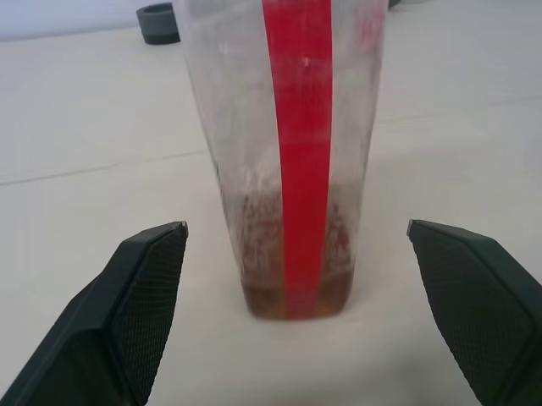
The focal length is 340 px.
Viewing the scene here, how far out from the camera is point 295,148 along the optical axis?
82 mm

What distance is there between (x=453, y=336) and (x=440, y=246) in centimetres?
2.2

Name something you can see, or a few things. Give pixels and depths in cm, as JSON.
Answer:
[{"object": "bottle", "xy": [289, 161], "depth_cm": 8.4}]

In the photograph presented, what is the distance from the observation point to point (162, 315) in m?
0.079

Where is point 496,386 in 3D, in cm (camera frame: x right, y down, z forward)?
(4.5, 3.6, 6.5)

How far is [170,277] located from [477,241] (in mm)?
74

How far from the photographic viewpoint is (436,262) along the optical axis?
0.283 feet

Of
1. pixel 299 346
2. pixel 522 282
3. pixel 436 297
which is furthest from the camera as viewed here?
pixel 299 346

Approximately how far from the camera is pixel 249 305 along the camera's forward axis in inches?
5.30

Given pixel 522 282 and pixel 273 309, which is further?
pixel 273 309

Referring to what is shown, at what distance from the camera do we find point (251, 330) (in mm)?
129

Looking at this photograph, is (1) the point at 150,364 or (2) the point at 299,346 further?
(2) the point at 299,346

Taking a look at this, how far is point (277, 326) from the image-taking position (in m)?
0.131

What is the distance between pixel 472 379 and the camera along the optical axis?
71mm

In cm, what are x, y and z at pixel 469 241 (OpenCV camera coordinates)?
(4.6, 0.8, 7.5)

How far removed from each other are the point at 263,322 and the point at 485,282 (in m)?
0.086

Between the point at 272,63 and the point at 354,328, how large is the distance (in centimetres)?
10.0

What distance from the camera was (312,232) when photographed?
105 millimetres
